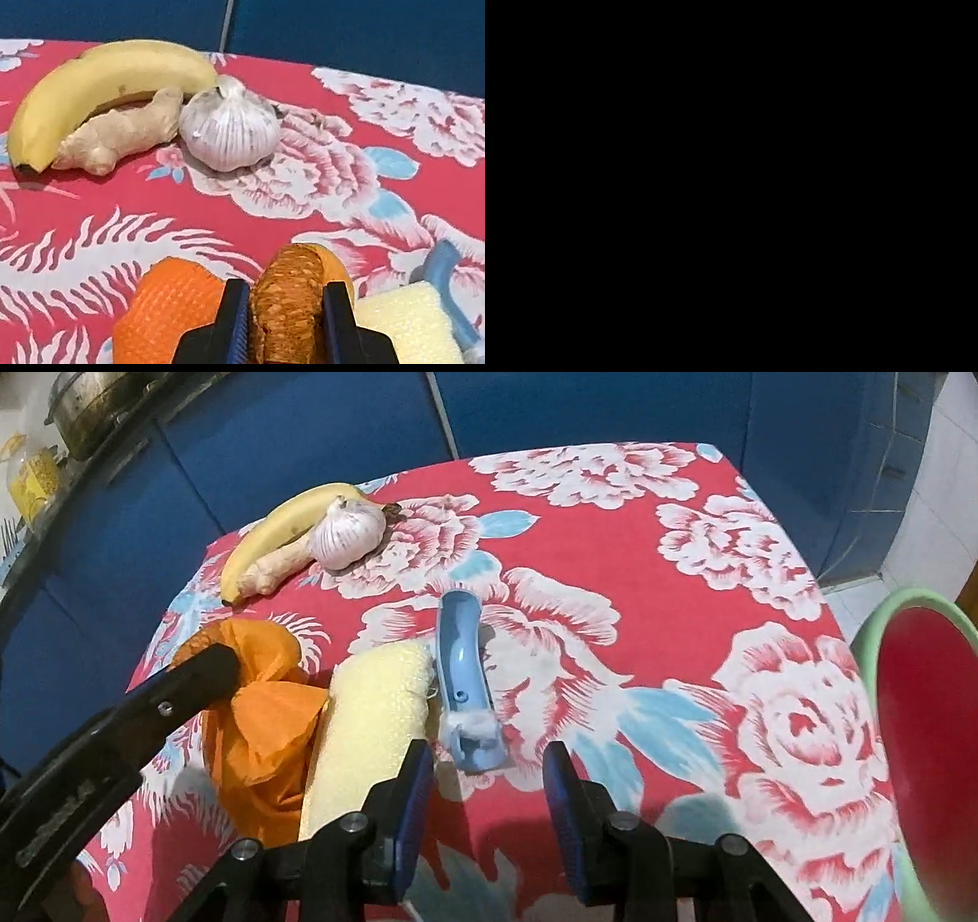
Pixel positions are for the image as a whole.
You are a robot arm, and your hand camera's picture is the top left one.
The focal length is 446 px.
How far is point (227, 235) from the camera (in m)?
0.210
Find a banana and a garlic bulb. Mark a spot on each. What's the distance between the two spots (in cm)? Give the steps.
Banana: pixel (99, 89), depth ≈ 23.3 cm
Garlic bulb: pixel (232, 133), depth ≈ 22.5 cm
Difference across the image ≈ 8.4 cm
Depth difference = 23.3 - 22.5 = 0.8 cm
Distance = √(difference across the image² + depth difference²) = √(8.4² + 0.8²) = 8.4 cm
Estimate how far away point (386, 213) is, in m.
0.248
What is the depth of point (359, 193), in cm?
25.5
